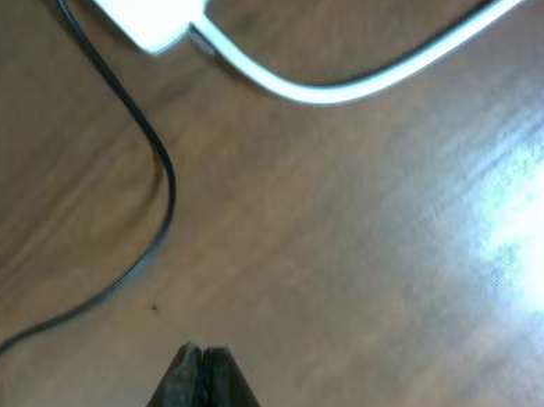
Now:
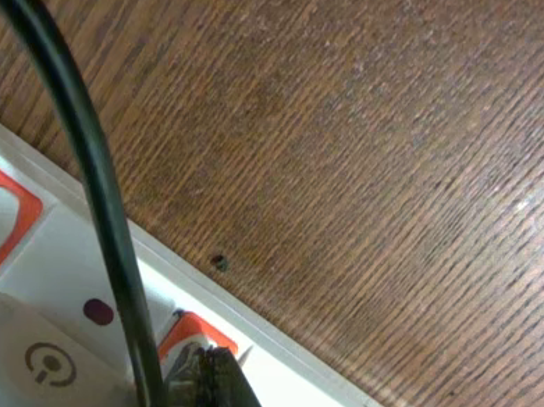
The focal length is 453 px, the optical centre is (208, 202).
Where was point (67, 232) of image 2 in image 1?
out of view
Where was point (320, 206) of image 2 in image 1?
out of view
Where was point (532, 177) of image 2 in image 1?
out of view
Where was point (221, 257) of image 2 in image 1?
out of view
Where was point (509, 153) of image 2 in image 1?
out of view
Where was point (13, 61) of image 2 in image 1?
out of view
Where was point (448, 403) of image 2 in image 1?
out of view
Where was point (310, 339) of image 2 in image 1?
out of view
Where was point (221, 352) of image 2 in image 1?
on the gripper
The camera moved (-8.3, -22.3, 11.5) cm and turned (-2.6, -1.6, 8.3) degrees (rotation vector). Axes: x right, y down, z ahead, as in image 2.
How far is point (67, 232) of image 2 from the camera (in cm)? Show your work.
Match in image 1: out of view, so can't triangulate
Depth by eye ~ 9.8 cm
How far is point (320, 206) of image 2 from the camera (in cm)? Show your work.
Match in image 1: out of view, so can't triangulate
Depth by eye ~ 11.5 cm
